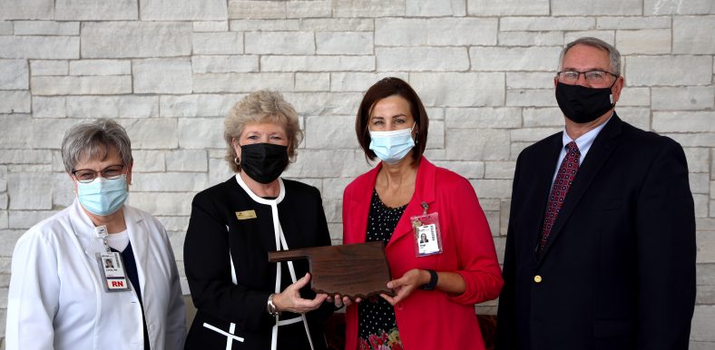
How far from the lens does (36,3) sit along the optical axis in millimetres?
3436

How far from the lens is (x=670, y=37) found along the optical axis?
3330 mm

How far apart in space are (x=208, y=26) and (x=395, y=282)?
1.96 metres

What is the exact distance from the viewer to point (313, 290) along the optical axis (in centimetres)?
221

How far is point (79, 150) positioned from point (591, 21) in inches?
102

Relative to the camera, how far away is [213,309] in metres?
2.25

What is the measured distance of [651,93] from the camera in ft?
11.0

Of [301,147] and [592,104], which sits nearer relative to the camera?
[592,104]

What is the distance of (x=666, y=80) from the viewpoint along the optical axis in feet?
11.0

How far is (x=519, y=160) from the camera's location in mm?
2617

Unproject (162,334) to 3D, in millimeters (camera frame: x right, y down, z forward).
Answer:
(-755, 617, 2449)

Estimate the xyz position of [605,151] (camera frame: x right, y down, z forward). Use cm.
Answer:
(86, -8, 219)

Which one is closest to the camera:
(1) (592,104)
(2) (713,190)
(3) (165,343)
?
(1) (592,104)

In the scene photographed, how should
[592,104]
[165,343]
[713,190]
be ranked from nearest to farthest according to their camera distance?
[592,104] < [165,343] < [713,190]

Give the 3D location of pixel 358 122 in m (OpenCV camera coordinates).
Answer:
(0.01, -0.21, 2.58)

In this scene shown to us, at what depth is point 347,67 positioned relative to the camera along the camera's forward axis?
3416 millimetres

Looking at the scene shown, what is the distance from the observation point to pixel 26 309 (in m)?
2.13

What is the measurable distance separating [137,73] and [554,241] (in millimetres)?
2405

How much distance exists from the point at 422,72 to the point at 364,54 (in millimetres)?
328

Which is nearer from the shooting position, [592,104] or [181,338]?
[592,104]

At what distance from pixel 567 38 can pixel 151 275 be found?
240cm

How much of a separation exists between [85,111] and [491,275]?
2397mm

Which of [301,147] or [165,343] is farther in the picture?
[301,147]
